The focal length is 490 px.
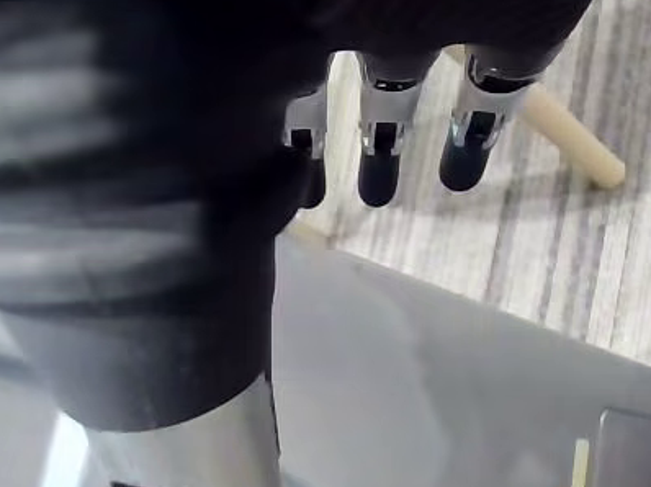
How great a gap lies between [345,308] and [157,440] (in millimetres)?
138

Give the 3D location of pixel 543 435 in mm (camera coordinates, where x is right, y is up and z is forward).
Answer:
(116, -102, 253)

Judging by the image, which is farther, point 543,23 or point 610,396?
point 610,396

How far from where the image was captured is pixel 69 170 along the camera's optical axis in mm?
47

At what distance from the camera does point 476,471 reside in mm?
220

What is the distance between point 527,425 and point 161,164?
25.2cm

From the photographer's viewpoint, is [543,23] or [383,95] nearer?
[543,23]

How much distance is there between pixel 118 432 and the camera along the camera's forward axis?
0.190 ft

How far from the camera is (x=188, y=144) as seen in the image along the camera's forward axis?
0.160 ft

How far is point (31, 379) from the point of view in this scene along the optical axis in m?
0.128

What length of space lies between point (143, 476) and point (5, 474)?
89mm

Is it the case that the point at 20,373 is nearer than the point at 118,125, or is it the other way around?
the point at 118,125

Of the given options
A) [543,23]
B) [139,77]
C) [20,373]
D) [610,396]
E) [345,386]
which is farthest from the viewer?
[610,396]

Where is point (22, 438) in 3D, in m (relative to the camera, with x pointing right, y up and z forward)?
(-0.079, -0.051, 0.123)

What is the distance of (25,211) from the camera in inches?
1.98

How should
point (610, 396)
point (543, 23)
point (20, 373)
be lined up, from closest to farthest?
point (543, 23) → point (20, 373) → point (610, 396)

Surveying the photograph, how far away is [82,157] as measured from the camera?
4.7 cm

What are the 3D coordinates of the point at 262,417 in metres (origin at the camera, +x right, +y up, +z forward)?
(-0.009, -0.024, 0.066)

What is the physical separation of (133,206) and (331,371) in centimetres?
14.5

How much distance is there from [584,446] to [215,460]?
0.927ft

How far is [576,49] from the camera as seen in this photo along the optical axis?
0.505 metres

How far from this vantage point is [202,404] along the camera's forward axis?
0.058m
